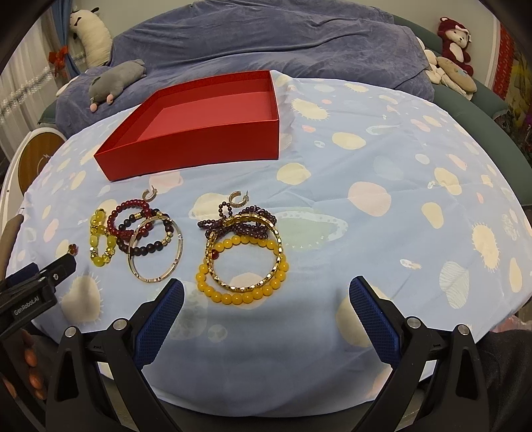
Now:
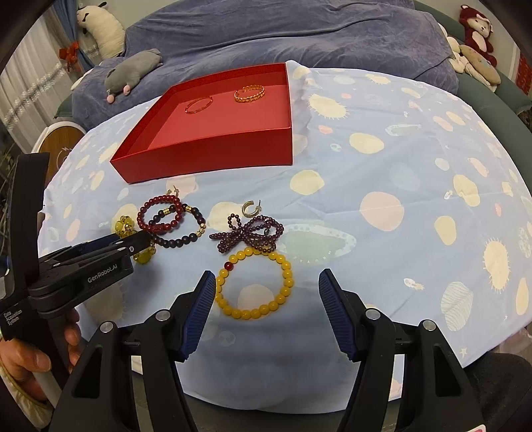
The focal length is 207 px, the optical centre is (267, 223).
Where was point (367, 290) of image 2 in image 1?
[365, 272]
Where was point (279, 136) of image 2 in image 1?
[265, 129]
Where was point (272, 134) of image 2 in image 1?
[259, 126]
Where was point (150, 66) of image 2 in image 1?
[133, 77]
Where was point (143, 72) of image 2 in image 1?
[127, 82]
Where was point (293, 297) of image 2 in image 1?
[288, 282]
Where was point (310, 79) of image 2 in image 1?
[292, 86]
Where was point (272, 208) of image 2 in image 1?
[260, 198]
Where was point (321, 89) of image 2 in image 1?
[302, 95]
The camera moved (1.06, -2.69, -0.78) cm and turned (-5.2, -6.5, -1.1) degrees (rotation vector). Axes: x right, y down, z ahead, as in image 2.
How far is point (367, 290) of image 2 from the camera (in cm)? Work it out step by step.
Match in image 1: (365, 272)
Lens distortion: too large to triangulate
Estimated depth ~ 14.3 cm
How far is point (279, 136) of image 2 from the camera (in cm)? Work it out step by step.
Match in image 1: (265, 129)
Lens distortion: too large to triangulate
Estimated depth ~ 18.6 cm
